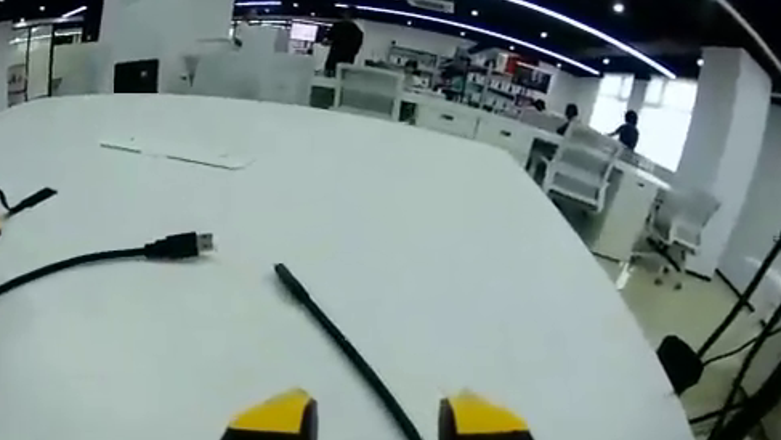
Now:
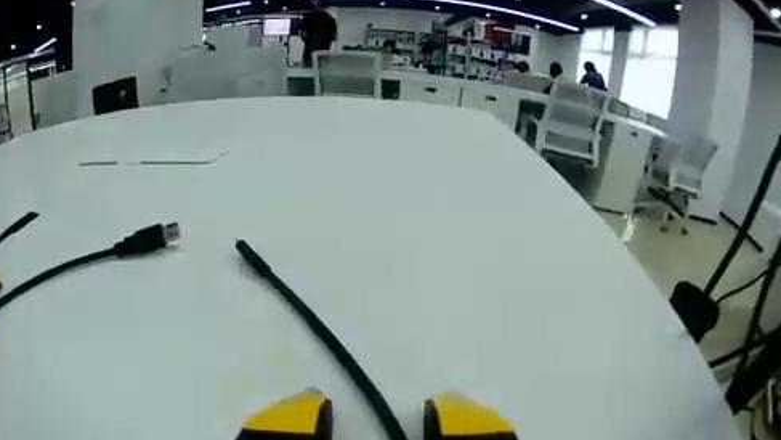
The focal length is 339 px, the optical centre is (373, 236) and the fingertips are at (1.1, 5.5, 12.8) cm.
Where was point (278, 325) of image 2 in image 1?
[306, 348]
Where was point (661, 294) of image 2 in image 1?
[649, 346]
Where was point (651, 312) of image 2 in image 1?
[639, 362]
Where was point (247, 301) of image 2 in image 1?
[276, 320]
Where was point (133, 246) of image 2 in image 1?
[164, 250]
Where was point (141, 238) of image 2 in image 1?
[173, 243]
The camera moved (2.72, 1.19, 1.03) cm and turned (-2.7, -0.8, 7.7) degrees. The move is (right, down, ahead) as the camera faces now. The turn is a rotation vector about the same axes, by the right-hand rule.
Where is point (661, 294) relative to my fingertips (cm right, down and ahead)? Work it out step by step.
Match in image 1: (649, 346)
Lens distortion: too large to triangulate
Estimated depth ≈ 18.3 cm
Right of the camera ≈ 21.6 cm
Down from the camera ≈ 4.4 cm
Offset = (right, down, depth) - fingertips = (21.6, 4.4, 18.3) - (1.1, 5.5, 12.8) = (20.5, -1.1, 5.5) cm
If I closed now, would that point be between the fingertips? no
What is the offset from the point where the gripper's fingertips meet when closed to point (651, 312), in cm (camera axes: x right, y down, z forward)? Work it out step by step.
Match in image 1: (639, 362)
Lens distortion: too large to triangulate
Estimated depth ≈ 16.7 cm
Right of the camera ≈ 18.8 cm
Down from the camera ≈ 5.1 cm
Offset = (right, down, depth) - fingertips = (18.8, 5.1, 16.7) - (1.1, 5.5, 12.8) = (17.7, -0.4, 3.9) cm
If I closed now, would that point be between the fingertips? no
